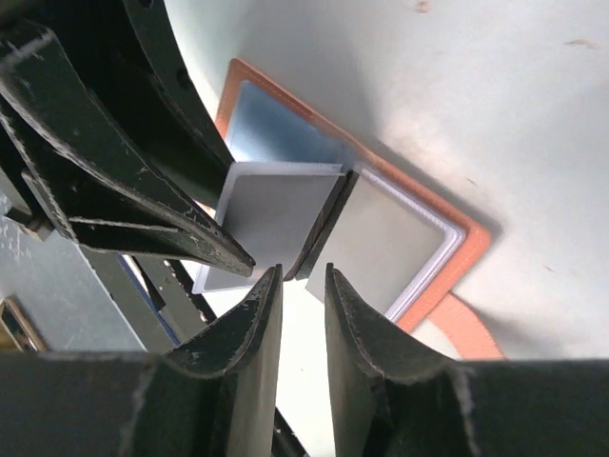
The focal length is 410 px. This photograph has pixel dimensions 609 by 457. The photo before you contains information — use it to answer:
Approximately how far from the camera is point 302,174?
0.611 feet

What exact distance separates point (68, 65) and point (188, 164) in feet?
0.233

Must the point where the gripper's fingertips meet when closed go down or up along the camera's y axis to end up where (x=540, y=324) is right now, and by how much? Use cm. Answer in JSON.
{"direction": "down", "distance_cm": 2.6}

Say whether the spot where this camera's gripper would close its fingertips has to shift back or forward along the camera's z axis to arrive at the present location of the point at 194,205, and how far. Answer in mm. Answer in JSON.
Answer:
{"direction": "forward", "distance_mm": 19}

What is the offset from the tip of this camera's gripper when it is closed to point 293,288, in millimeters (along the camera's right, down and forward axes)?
(-6, 21, 116)

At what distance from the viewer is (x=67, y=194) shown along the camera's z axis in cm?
16.0

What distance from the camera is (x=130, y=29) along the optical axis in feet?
0.469

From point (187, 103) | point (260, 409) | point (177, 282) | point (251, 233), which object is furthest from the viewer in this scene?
point (177, 282)

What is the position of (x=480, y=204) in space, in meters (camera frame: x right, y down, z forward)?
(0.077, -0.011, 0.178)

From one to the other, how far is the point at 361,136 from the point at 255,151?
2.52 inches

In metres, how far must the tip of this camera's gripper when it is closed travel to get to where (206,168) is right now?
0.073

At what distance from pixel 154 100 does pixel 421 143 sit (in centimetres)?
11.5

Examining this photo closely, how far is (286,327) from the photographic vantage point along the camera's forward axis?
0.284 m

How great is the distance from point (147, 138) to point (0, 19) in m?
0.075

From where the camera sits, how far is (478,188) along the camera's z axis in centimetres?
17.6

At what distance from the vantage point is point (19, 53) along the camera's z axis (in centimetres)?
11.0

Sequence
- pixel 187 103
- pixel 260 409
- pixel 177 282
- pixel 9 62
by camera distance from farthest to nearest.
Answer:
pixel 177 282, pixel 187 103, pixel 9 62, pixel 260 409

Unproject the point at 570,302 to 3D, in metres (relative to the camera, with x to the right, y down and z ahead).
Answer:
(0.113, 0.031, 0.173)

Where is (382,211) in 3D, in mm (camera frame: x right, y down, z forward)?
(38, -8, 202)

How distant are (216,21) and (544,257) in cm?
19.9

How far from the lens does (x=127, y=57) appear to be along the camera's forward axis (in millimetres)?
154

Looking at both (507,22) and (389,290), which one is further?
(389,290)

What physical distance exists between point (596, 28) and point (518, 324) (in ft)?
0.408

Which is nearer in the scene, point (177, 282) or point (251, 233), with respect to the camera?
point (251, 233)

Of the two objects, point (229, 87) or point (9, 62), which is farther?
point (229, 87)

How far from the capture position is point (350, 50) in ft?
0.605

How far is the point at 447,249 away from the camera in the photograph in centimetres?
18.9
